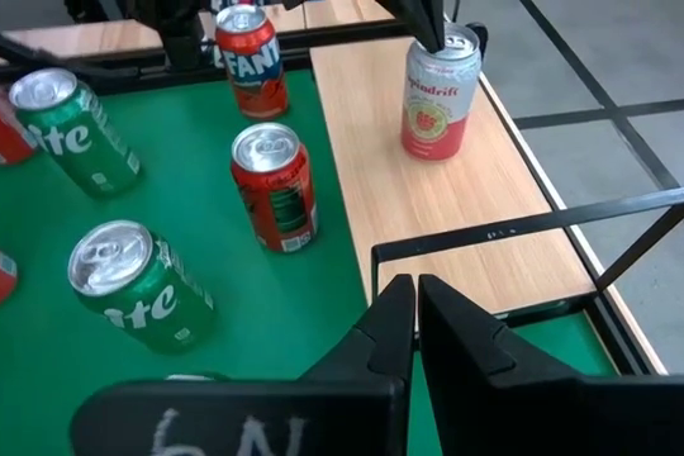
Please tell me whether the placed can at (134, 285) or the green can at (61, 113) is farther from the camera. Between the placed can at (134, 285) and the green can at (61, 113), the one lying at greater depth is the green can.
Tell which is farther away: the pink can at (443, 71) or the red can at (243, 33). In terms of distance to the camera, between the pink can at (443, 71) and the red can at (243, 33) the larger belongs to the red can.
How wide do my fingers need to spread to hold the placed can at (134, 285)? Round it. From the image, the width of the placed can at (134, 285) is estimated at 6 cm.
